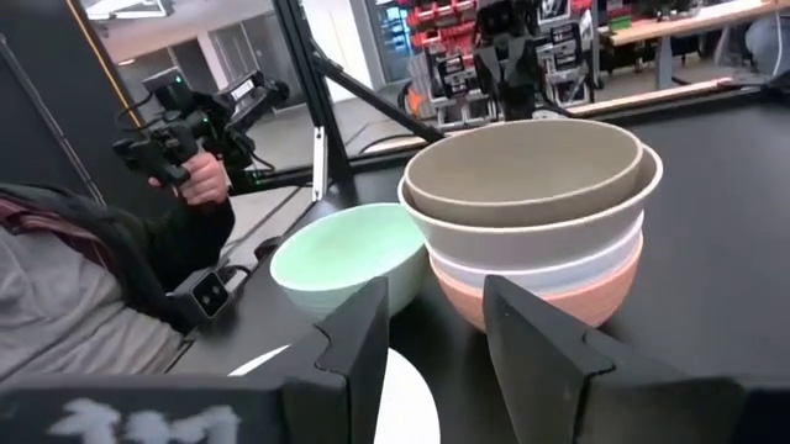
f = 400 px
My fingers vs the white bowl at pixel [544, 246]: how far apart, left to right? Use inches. About 2.7 inches to the right, I think.
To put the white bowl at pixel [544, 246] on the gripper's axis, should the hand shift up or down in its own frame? In the gripper's frame, pointing straight at the white bowl at pixel [544, 246] requires the gripper to move down.
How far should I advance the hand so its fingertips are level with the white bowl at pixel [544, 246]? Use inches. The white bowl at pixel [544, 246] is 3.8 inches ahead.
